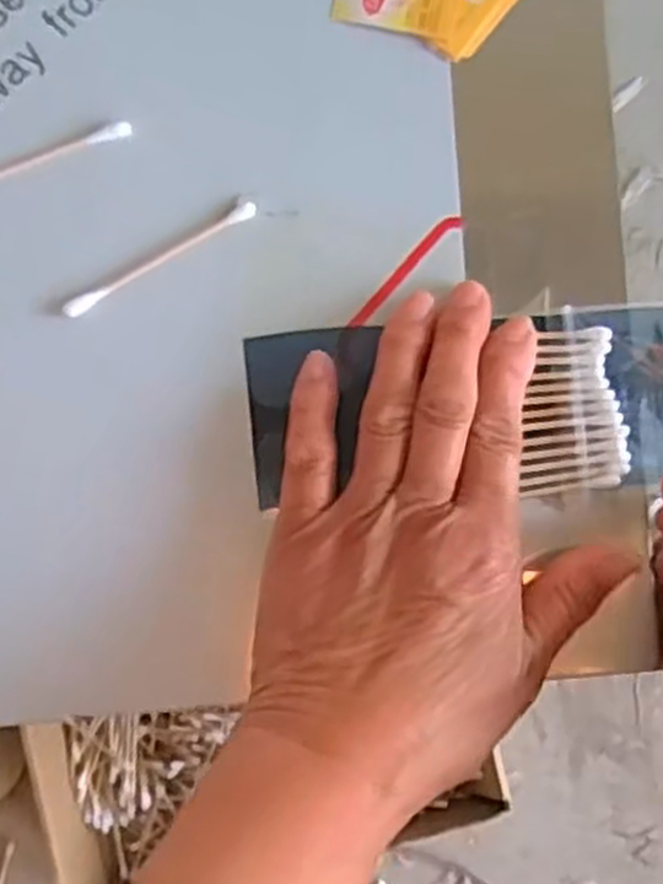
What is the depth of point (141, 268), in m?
0.324
